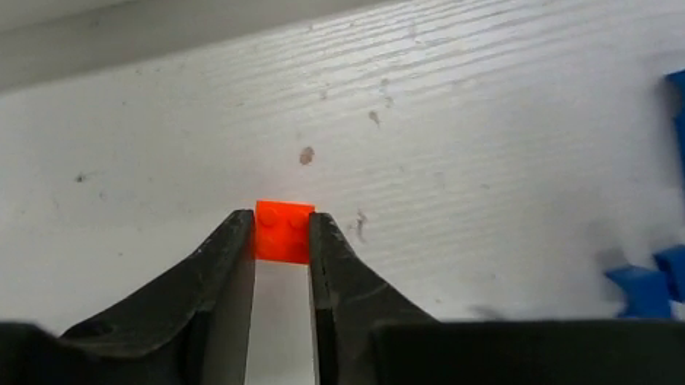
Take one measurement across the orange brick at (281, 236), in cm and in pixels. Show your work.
Physical size ≈ 1.5 cm
Edges: (279, 261), (285, 202)
Size in the image = sqrt((285 - 279)^2 + (261 - 202)^2) = 59 px
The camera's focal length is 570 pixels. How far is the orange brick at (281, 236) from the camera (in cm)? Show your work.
Distance from the camera = focal length * physical size / size in the image = 570 * 1.5 / 59 = 14.5 cm
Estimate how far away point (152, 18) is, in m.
0.180
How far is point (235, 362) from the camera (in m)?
0.103
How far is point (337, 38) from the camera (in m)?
0.182
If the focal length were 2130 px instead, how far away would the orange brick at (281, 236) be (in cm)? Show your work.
Distance from the camera = focal length * physical size / size in the image = 2130 * 1.5 / 59 = 54.2 cm
